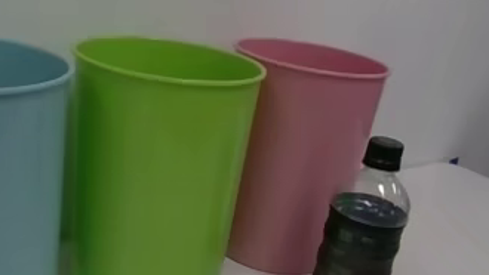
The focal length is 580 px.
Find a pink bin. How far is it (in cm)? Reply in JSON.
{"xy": [313, 123], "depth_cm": 53.9}
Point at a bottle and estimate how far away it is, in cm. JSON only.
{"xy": [362, 235], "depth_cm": 46.9}
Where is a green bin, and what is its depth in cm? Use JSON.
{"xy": [157, 155], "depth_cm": 43.8}
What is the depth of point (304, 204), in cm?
57.7
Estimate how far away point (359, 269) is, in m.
0.481
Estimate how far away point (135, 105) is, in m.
0.425
